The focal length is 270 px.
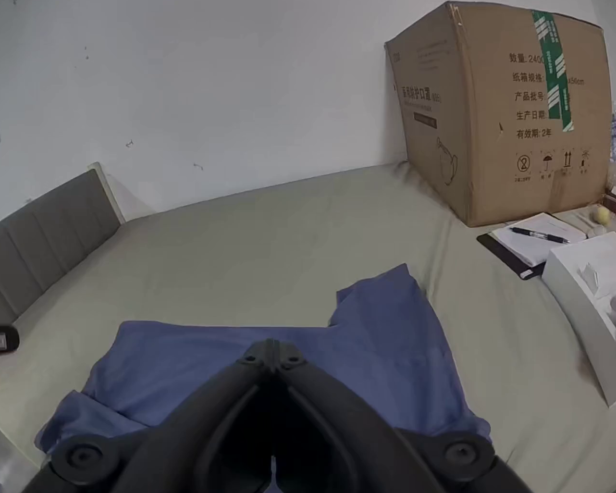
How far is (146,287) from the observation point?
0.645m

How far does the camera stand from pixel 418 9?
762mm

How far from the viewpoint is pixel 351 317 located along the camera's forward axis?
42.9cm

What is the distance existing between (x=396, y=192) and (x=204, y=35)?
3.232 feet

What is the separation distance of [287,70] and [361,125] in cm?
37.5

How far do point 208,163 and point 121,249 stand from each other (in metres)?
0.551

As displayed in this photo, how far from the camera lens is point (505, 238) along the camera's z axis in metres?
0.497

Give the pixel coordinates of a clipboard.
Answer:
[528,243]

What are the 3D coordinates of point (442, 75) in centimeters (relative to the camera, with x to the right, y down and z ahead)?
(33.0, -38.6, 51.0)

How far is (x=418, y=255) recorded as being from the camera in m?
0.545

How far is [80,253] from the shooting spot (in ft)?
3.217

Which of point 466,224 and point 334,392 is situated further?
point 466,224

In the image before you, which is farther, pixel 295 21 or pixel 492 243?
pixel 295 21

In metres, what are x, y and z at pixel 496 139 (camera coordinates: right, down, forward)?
(0.413, -0.216, 0.473)

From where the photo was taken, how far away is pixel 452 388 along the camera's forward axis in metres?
0.286

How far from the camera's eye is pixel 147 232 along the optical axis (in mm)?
1028

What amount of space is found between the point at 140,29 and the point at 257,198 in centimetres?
98.1

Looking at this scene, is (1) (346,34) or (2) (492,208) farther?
(1) (346,34)
